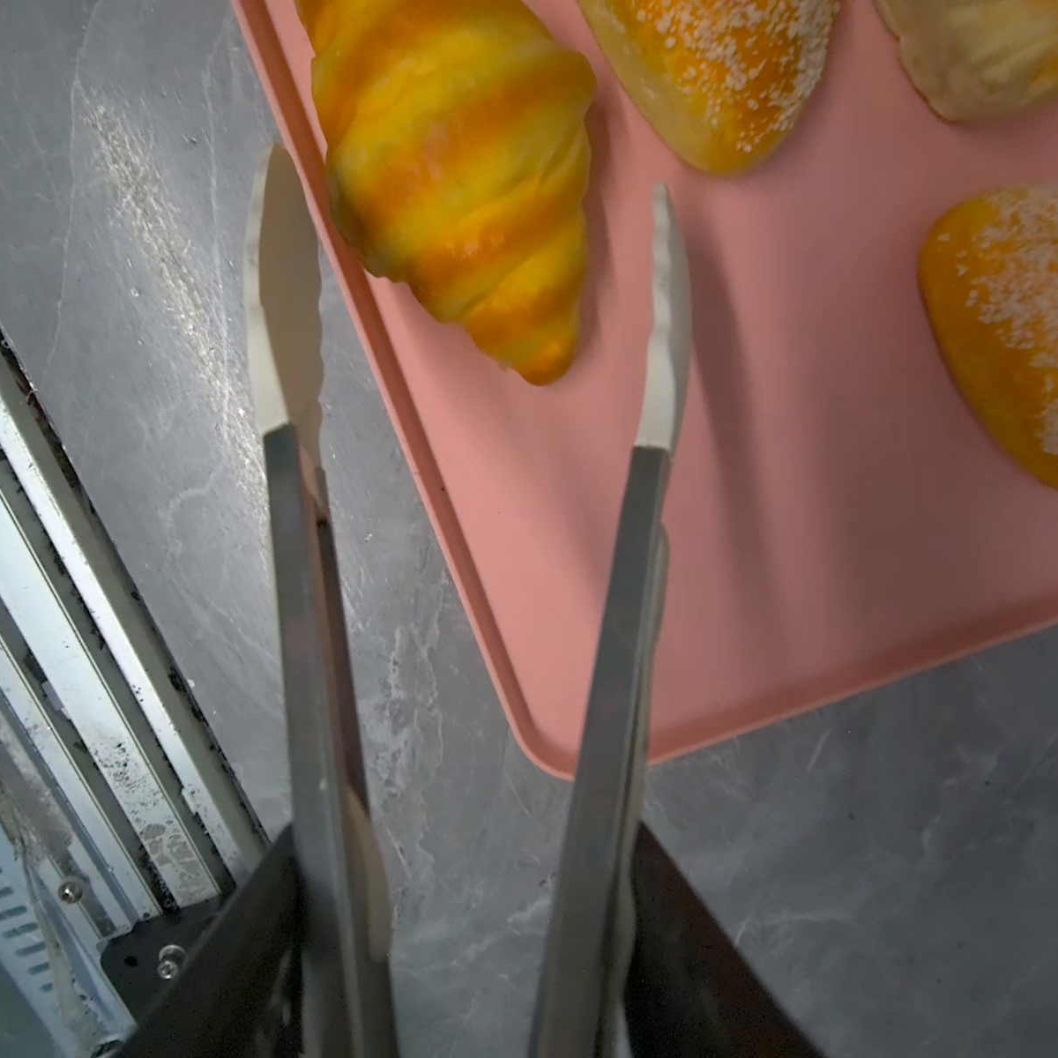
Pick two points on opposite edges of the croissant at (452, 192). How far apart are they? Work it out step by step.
Real size ≈ 7.4 cm
Endpoints: (330, 192), (584, 192)
Size in pixels = 584 - 330 = 254 px
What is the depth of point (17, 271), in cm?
20.9
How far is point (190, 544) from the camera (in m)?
0.24
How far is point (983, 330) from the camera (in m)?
0.19
